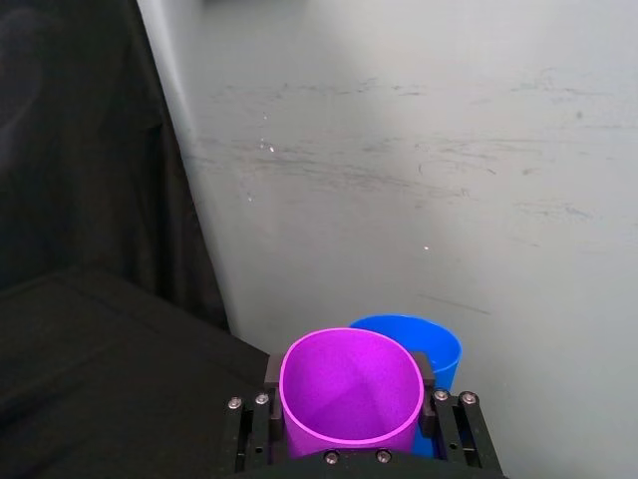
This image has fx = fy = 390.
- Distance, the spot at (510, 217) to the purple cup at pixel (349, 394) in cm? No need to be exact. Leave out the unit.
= 46
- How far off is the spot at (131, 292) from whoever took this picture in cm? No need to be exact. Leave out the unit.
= 65
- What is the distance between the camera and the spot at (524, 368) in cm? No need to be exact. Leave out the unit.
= 61
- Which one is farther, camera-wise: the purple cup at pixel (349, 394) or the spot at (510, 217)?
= spot at (510, 217)
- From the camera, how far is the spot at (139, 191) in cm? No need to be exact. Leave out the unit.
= 86
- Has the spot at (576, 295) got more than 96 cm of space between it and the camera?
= nope
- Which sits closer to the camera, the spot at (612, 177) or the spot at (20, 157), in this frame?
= spot at (612, 177)
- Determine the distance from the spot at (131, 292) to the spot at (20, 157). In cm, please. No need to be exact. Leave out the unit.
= 32
